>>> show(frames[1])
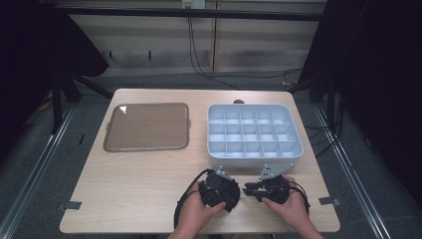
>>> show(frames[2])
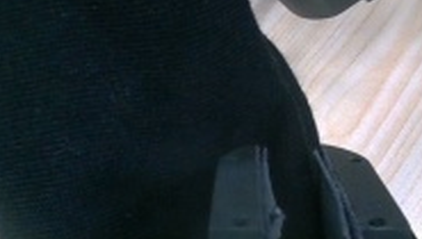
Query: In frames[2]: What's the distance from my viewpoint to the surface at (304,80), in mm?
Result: 153mm
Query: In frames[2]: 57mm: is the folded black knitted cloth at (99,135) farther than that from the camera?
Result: Yep
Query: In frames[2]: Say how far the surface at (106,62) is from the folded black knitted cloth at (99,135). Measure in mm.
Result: 11mm
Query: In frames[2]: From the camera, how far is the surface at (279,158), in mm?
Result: 91mm
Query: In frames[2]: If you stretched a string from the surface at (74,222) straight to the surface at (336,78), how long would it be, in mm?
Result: 106mm
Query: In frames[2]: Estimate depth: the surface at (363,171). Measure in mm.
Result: 88mm
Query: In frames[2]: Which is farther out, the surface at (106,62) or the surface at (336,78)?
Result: The surface at (336,78)
